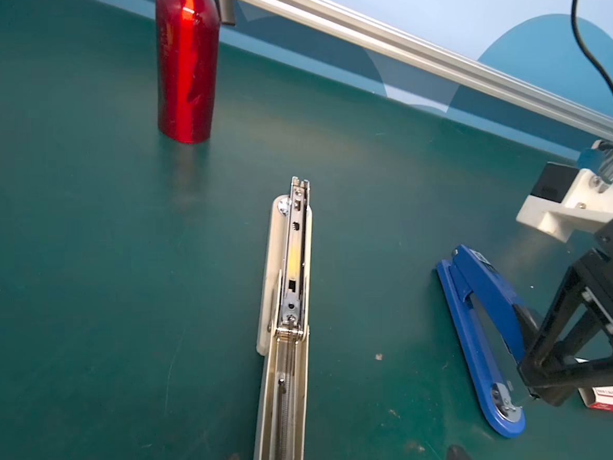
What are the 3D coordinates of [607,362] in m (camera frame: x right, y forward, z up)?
(0.159, 0.166, -0.065)

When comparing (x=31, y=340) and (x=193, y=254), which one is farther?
(x=193, y=254)

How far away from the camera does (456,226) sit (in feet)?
1.253

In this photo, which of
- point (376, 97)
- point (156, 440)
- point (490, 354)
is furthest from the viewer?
point (376, 97)

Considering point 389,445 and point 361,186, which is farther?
point 361,186

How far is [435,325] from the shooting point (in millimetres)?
278

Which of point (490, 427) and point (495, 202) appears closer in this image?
point (490, 427)

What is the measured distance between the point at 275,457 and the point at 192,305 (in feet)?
0.350

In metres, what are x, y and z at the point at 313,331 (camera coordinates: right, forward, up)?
(0.006, 0.244, -0.068)

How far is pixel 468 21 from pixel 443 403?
1.731ft

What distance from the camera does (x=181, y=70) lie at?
300mm

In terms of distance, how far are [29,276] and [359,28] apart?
456 mm

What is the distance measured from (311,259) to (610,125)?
0.649 meters

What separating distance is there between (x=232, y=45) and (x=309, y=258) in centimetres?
36.9

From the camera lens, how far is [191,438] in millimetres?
182

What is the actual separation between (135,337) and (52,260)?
7.1cm

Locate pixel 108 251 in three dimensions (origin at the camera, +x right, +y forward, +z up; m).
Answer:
(-0.128, 0.243, -0.015)

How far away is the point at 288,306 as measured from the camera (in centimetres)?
22.1

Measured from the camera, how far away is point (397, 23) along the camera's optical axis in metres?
0.532

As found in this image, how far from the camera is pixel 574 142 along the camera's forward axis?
651mm

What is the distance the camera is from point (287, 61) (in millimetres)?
547

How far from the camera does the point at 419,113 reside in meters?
0.559

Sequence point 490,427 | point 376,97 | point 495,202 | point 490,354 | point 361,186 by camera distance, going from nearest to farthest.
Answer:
point 490,427 < point 490,354 < point 361,186 < point 495,202 < point 376,97
